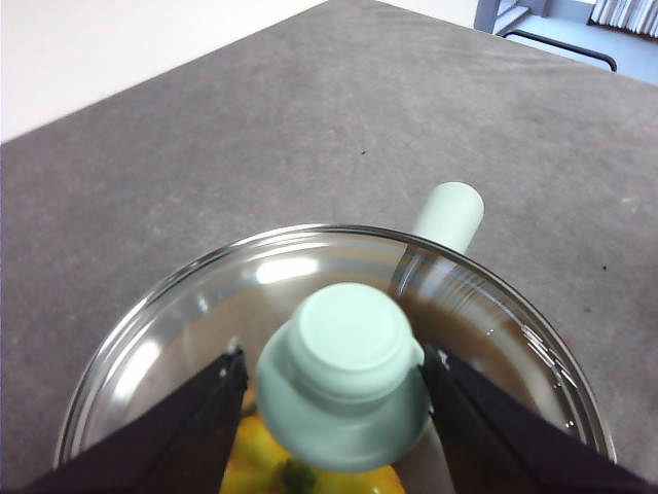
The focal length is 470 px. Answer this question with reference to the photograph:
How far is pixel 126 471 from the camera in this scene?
0.237 ft

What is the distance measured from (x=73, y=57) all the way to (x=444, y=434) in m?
0.539

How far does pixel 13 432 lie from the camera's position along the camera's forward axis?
0.896 ft

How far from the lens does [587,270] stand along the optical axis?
0.382 meters

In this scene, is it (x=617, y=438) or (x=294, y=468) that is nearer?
(x=294, y=468)

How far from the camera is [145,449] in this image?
78mm

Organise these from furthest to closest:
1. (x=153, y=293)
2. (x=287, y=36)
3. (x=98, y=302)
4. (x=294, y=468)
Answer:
(x=287, y=36)
(x=98, y=302)
(x=153, y=293)
(x=294, y=468)

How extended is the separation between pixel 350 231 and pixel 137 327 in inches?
3.51

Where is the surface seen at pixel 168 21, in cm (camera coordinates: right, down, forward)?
(-19.8, -26.6, 55.2)

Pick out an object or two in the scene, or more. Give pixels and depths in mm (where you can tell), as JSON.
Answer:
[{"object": "mint knob", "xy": [344, 360], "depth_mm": 106}, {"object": "glass", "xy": [258, 464]}]

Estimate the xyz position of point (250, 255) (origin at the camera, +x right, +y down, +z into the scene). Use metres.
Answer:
(-0.034, 0.003, 0.186)

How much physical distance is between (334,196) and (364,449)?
1.098 ft

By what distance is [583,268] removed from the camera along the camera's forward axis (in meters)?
0.382

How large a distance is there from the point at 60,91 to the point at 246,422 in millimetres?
484

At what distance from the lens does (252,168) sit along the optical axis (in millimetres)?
456

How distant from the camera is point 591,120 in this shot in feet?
1.769

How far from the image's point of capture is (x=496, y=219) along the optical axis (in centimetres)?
41.9

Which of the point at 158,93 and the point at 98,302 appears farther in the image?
the point at 158,93
